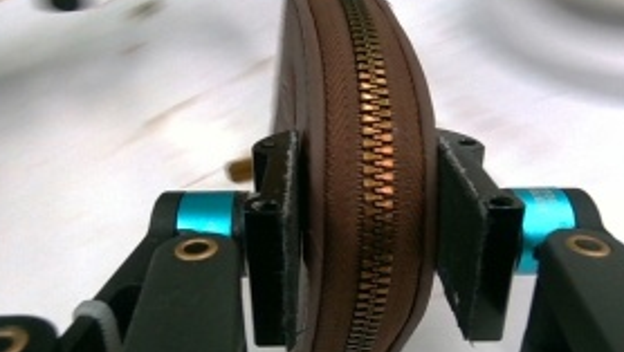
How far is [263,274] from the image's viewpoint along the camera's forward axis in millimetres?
80

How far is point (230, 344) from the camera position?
5.5cm

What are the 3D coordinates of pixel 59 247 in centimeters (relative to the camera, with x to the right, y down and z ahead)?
(-11.0, 3.1, 21.3)

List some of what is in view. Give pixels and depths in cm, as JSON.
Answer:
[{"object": "pouch", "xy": [358, 234], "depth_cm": 9.2}]

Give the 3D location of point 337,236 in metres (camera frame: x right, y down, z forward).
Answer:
(0.005, 0.012, 0.093)

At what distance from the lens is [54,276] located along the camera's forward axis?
0.201 m

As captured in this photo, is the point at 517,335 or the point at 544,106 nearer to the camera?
the point at 517,335

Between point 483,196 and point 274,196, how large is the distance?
35 mm

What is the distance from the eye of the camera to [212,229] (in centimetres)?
8.9

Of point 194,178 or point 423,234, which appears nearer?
point 423,234

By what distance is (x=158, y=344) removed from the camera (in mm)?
55

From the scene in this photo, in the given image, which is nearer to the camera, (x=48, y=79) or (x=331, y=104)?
(x=331, y=104)

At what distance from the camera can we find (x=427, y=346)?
140mm

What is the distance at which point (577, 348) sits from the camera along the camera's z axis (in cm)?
6.2

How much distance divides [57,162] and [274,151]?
0.202 meters

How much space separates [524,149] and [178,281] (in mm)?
153

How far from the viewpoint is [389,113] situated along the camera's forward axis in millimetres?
99

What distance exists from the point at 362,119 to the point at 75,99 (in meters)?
0.258
